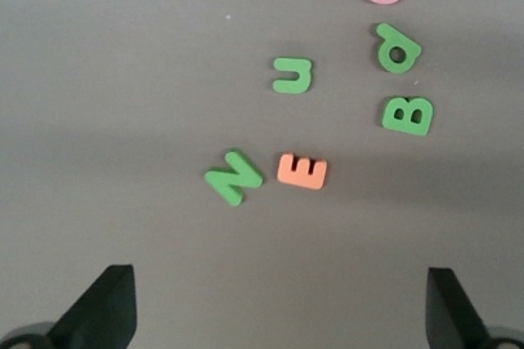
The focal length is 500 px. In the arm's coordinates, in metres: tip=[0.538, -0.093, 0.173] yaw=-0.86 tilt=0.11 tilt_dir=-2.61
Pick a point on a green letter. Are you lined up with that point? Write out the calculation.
Green letter: pixel (243, 175)
Spot straight below the gripper: (302, 146)
Gap right in the image ≈ -0.040 m
Gap up in the image ≈ -0.019 m
Image right, in the arm's axes = (cos(yaw), sin(yaw)) = (cos(-0.86), sin(-0.86)) = (0.652, -0.758)
Image up, in the arm's axes = (-sin(yaw), cos(yaw)) = (0.758, 0.652)
Move = gap right * image right + gap up * image up = -0.040 * (0.652, -0.758) + (-0.019) * (0.758, 0.652) = (-0.040, 0.018) m
New position = tip + move = (0.538, -0.093) + (-0.040, 0.018) = (0.498, -0.075) m
Distance to move = sqrt((-0.040)^2 + 0.018^2) = 0.044 m
Lined up (within 0.02 m)? 0.044 >= 0.02, so no
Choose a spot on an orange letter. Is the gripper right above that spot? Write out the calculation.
Orange letter: pixel (298, 171)
Spot straight below the gripper: (302, 146)
Gap right in the image ≈ -0.002 m
Gap up in the image ≈ -0.016 m
Image right, in the arm's axes = (cos(yaw), sin(yaw)) = (cos(-0.86), sin(-0.86)) = (0.652, -0.758)
Image up, in the arm's axes = (-sin(yaw), cos(yaw)) = (0.758, 0.652)
Move = gap right * image right + gap up * image up = -0.002 * (0.652, -0.758) + (-0.016) * (0.758, 0.652) = (-0.013, -0.009) m
New position = tip + move = (0.538, -0.093) + (-0.013, -0.009) = (0.525, -0.102) m
Distance to move = sqrt((-0.013)^2 + (-0.009)^2) = 0.016 m
Lined up (within 0.02 m)? 0.016 < 0.02, so yes
